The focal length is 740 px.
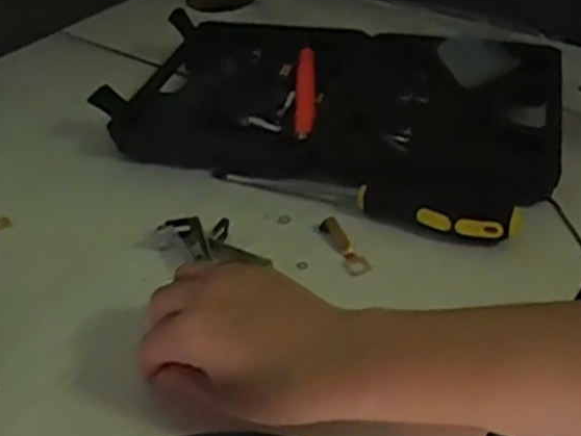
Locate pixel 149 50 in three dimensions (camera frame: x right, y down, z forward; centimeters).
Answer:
(-13.6, -16.1, 71.2)

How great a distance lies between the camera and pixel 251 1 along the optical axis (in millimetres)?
838

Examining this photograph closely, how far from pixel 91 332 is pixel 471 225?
0.786ft

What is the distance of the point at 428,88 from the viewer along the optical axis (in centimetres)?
62.3

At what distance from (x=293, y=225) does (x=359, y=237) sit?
49 millimetres

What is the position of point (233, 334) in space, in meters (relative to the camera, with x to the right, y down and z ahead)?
(-0.026, 0.053, 0.338)

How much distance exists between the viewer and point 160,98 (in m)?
0.609

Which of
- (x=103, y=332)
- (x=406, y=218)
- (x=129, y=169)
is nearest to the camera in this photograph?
(x=103, y=332)

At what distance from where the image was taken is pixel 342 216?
1.655ft

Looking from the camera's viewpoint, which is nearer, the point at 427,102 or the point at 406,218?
the point at 406,218

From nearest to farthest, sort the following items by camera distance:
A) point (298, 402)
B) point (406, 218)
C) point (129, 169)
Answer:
point (298, 402), point (406, 218), point (129, 169)

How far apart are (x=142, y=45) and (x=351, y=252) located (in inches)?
13.98

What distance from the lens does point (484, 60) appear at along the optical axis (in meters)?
0.627

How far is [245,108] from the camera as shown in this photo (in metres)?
0.598

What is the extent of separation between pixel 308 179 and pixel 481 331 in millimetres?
227

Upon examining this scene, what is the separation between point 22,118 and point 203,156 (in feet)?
0.611

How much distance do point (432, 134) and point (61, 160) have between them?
11.51 inches

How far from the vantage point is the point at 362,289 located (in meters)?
0.459

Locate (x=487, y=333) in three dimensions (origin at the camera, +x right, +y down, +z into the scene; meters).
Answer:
(0.091, 0.053, 0.335)

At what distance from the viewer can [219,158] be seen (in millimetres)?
573

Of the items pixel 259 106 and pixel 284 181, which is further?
pixel 259 106

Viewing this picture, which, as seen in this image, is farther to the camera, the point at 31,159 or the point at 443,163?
the point at 31,159

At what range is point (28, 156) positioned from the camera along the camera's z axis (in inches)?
23.64
